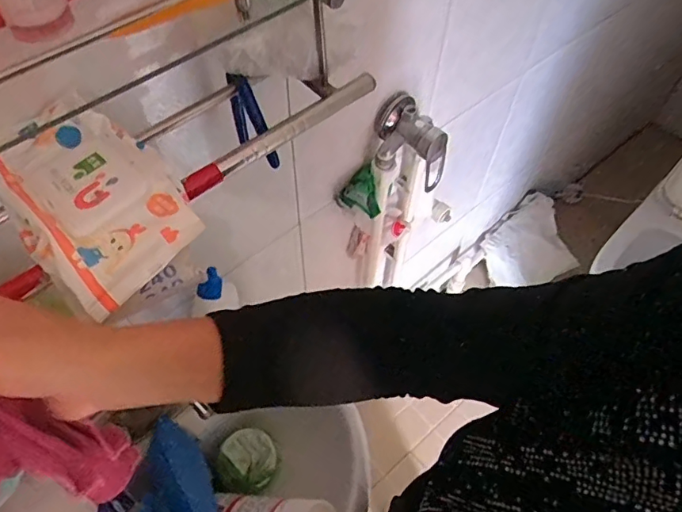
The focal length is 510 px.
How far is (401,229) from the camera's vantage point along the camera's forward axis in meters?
1.033

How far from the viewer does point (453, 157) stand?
1.356 meters

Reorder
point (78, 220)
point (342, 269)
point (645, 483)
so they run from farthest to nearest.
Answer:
point (342, 269) → point (78, 220) → point (645, 483)

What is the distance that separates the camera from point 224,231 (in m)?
0.928

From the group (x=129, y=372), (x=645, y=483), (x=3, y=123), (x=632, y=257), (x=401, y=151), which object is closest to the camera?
(x=645, y=483)

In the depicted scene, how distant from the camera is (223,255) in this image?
952 millimetres

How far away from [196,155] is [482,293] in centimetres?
51.5

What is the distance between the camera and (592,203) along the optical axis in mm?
2366

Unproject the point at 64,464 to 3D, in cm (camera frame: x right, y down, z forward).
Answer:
(-16.5, 12.4, 29.7)

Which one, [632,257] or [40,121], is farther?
[632,257]

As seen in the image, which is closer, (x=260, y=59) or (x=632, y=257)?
(x=260, y=59)

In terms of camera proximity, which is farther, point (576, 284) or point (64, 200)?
point (64, 200)

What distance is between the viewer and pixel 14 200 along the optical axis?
0.368 metres

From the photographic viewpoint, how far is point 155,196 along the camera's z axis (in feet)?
1.208

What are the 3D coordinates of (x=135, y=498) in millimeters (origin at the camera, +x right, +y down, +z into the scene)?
(-256, 302, 623)

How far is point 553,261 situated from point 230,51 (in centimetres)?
164.3

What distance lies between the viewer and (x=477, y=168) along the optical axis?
1.386 meters

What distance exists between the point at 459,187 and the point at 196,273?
115.7cm

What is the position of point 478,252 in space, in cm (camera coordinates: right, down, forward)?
(44.9, -1.2, 168.2)

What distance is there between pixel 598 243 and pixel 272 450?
2.243 meters

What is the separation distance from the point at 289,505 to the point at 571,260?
1532mm

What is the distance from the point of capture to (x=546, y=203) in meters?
1.904

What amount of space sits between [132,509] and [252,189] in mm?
509
